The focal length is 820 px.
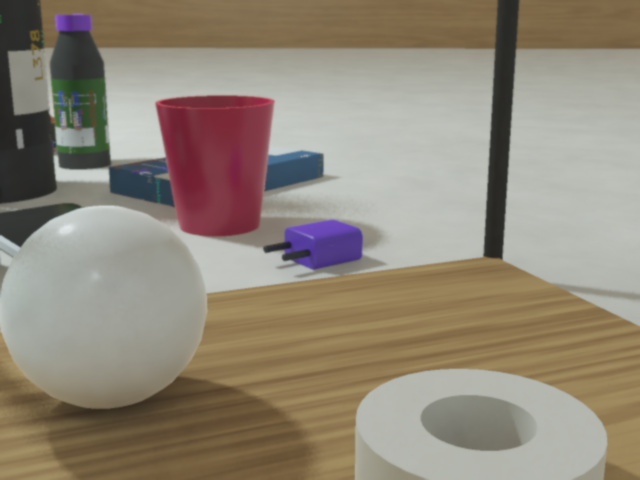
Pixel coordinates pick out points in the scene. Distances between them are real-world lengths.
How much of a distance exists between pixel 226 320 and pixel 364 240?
0.598 ft

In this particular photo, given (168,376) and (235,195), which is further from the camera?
(235,195)

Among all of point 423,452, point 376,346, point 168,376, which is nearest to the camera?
point 423,452

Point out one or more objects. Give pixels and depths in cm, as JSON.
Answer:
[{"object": "bottle", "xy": [79, 96], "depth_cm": 72.0}, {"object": "ball", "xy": [103, 307], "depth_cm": 24.2}]

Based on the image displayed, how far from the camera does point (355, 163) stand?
76.8 cm

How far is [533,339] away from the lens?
0.333 m

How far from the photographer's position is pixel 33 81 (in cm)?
61.3

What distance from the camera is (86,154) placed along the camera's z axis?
2.413 feet

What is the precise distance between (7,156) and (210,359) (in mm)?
365

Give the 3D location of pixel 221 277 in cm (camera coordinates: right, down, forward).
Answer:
(-5.4, 2.0, 44.9)

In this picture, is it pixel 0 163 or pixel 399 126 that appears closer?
pixel 0 163

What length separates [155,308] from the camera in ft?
0.819

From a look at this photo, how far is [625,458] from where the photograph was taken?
246 millimetres

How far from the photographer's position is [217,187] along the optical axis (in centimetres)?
51.4

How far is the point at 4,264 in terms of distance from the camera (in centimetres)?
47.1

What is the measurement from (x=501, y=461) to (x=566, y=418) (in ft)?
0.105

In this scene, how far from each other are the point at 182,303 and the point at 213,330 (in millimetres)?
87

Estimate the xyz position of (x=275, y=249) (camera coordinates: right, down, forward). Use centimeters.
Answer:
(-2.5, 0.5, 46.7)
